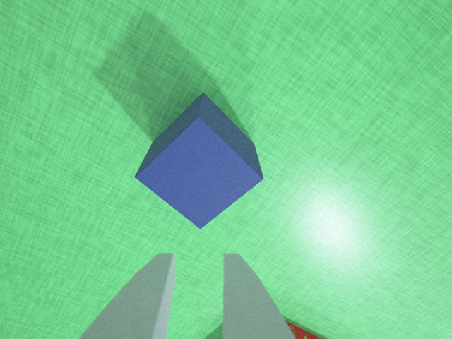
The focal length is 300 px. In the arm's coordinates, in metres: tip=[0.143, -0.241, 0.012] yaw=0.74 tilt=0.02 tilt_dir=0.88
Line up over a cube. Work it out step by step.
Cube: pixel (200, 163)
Going straight down, the gripper lands at: (206, 177)
Error right in the image ≈ -0.003 m
Error up in the image ≈ 0.010 m
Image right, in the arm's axes = (cos(yaw), sin(yaw)) = (cos(0.74), sin(0.74)) = (0.738, 0.674)
Image up, in the arm's axes = (-sin(yaw), cos(yaw)) = (-0.674, 0.738)
Move = error right × image right + error up × image up = -0.003 × (0.738, 0.674) + 0.010 × (-0.674, 0.738) = (-0.009, 0.005) m
Goal = tip + move = (0.143, -0.241) + (-0.009, 0.005) = (0.134, -0.236) m
Distance to move = √((-0.009)² + 0.005²) = 0.010 m
Lined up to begin with (within 0.02 m)? 0.010 < 0.02, so yes
